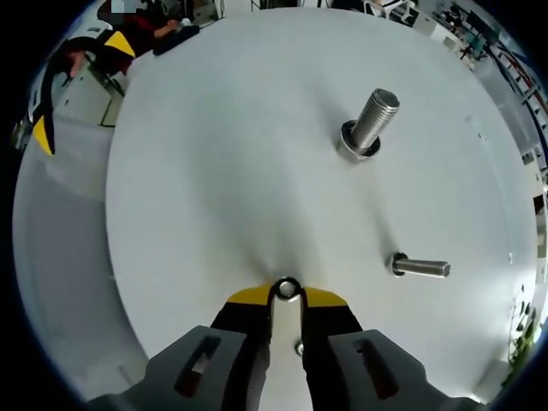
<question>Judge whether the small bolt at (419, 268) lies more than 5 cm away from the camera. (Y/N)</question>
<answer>Y</answer>
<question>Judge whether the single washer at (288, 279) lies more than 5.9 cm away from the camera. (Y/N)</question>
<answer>Y</answer>
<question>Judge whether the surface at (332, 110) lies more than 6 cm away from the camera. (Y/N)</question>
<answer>Y</answer>
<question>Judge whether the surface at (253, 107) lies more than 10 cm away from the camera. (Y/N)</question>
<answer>Y</answer>
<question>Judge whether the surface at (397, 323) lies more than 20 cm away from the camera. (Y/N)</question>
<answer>N</answer>
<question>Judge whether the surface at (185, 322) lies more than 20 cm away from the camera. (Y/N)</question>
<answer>N</answer>
